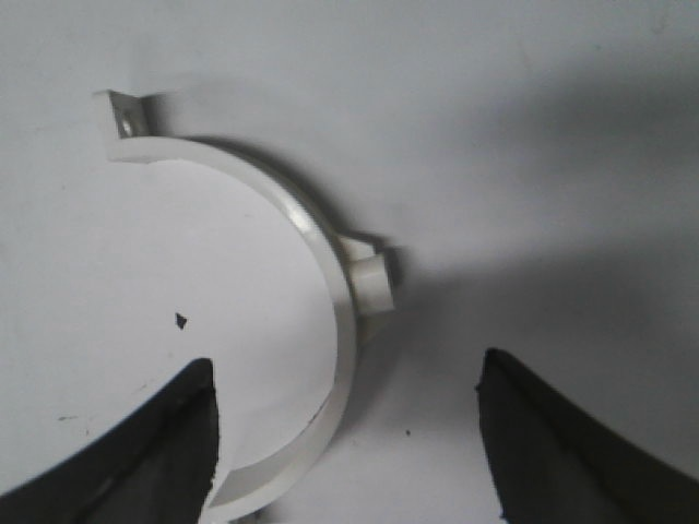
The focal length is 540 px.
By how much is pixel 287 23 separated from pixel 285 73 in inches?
0.61

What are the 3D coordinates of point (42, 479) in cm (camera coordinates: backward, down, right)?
(-7.2, 3.0, -4.0)

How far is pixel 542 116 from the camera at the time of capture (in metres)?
0.167

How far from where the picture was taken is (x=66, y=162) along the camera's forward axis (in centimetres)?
18.5

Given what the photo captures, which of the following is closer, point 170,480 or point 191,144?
point 170,480

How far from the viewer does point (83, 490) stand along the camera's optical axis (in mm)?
69

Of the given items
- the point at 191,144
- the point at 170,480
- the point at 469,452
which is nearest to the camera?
the point at 170,480

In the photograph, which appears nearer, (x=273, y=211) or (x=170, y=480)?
(x=170, y=480)

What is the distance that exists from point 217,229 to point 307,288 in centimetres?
3.6

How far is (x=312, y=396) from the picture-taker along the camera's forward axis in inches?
7.22

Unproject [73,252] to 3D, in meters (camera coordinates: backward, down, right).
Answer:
(-0.188, 0.001, -0.095)

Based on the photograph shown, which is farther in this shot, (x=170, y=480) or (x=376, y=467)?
(x=376, y=467)

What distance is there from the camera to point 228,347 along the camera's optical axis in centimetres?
18.5

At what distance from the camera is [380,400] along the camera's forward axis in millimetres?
182

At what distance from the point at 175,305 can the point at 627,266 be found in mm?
148

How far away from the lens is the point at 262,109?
0.572 ft

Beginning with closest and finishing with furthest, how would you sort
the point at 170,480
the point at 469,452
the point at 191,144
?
the point at 170,480 < the point at 191,144 < the point at 469,452

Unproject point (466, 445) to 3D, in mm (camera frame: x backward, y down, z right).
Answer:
(-180, 66, 40)

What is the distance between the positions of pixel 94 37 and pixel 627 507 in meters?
0.192

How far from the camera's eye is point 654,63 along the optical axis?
0.163 m

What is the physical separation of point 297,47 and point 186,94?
0.040m

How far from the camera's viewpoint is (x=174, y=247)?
0.184m

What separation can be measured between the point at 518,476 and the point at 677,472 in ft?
0.099
